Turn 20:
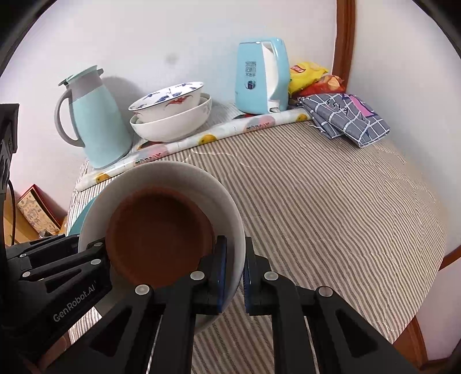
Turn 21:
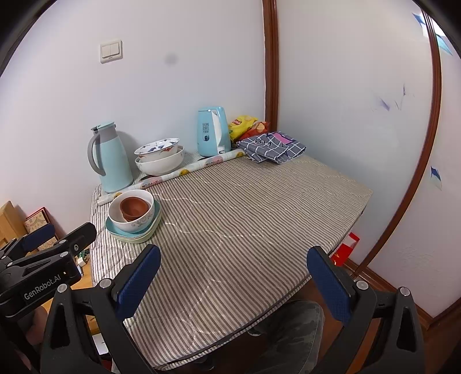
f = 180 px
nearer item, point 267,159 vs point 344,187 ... point 344,187
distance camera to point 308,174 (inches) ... 24.7
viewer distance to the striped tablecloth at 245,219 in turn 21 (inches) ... 17.3
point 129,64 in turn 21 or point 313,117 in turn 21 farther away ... point 313,117 in turn 21
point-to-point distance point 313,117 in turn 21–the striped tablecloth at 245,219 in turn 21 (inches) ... 26.7
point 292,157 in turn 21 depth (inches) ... 29.0
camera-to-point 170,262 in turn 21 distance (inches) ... 13.1
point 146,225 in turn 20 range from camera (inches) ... 4.4
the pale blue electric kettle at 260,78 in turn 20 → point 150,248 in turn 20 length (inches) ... 16.1
